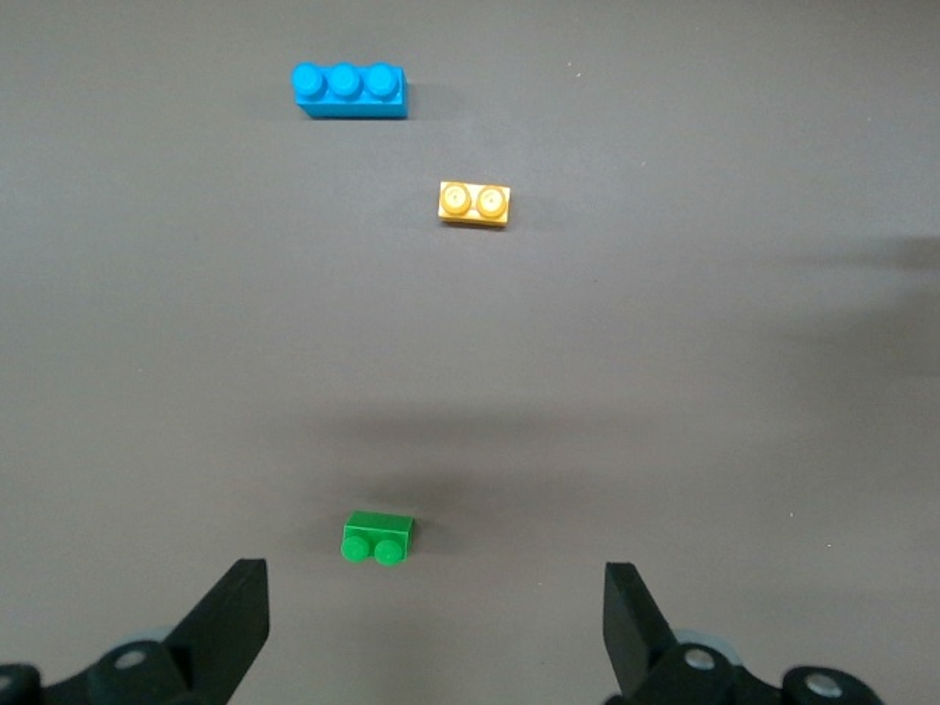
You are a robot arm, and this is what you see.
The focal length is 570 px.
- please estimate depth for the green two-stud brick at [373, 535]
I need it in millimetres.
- 545 mm
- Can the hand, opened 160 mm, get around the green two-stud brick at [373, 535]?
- Yep
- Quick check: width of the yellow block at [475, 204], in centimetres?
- 3.3 cm
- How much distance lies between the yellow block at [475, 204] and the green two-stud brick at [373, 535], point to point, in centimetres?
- 32.3 cm
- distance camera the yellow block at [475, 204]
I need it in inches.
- 19.6 in
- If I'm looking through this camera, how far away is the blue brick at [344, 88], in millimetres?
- 478 mm
